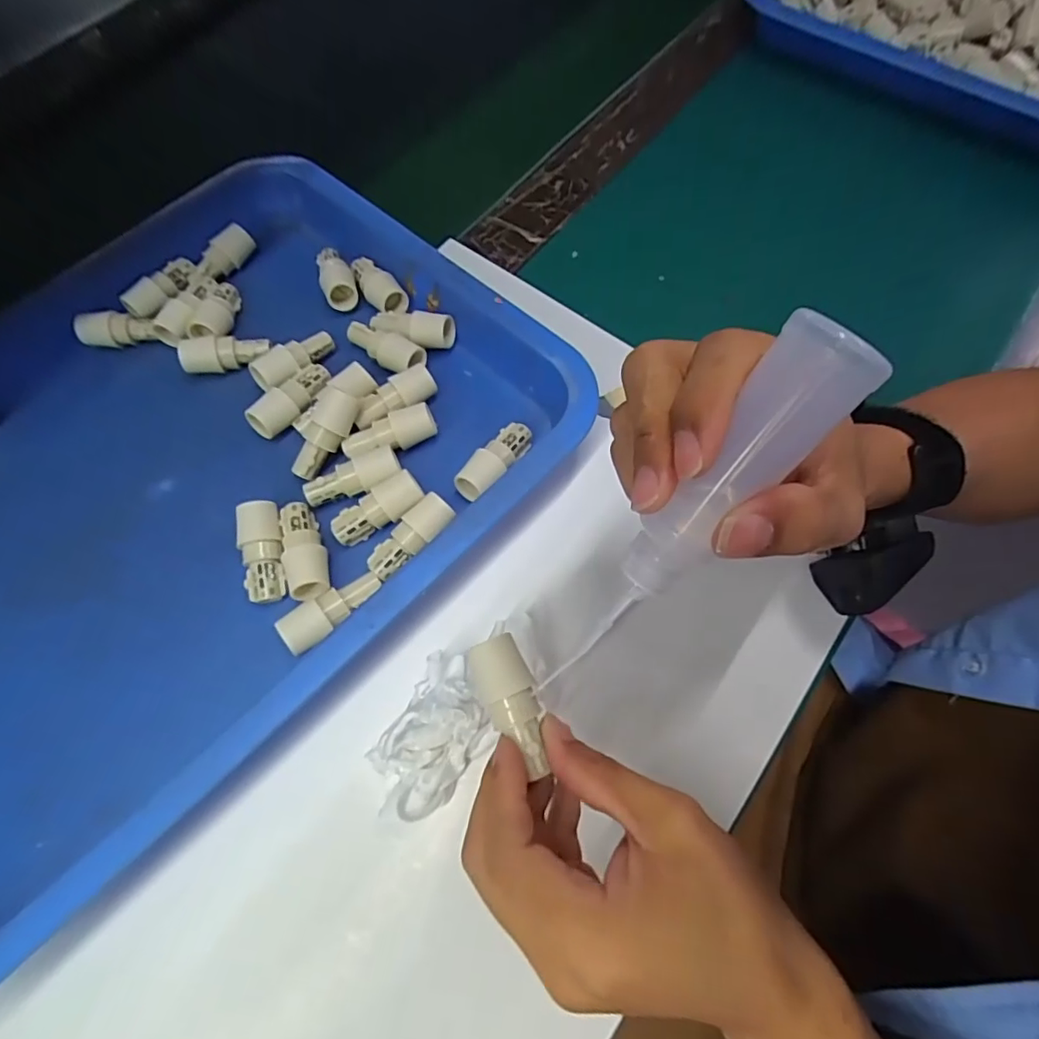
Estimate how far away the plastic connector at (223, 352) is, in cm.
36.8
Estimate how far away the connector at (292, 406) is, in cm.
34.6
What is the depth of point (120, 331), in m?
0.38
